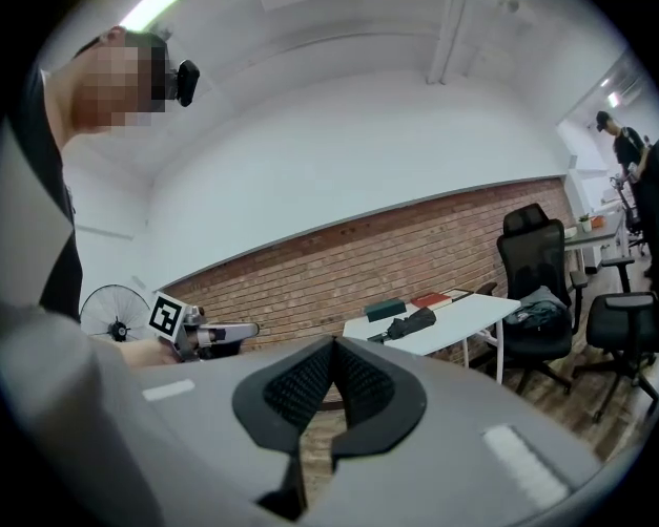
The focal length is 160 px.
more remote of the surface at (211, 312) and the surface at (370, 196): the surface at (211, 312)
closer one (the surface at (307, 190), the surface at (270, 363)): the surface at (270, 363)
camera depth of the surface at (329, 251): 115.1 cm
straight-line distance the surface at (329, 251) to the surface at (211, 312): 127.5 cm
camera depth of the surface at (333, 316): 111.8 cm
the surface at (370, 196) to the surface at (307, 190) dist: 44.1 cm
the surface at (284, 227) depth: 106.5 cm
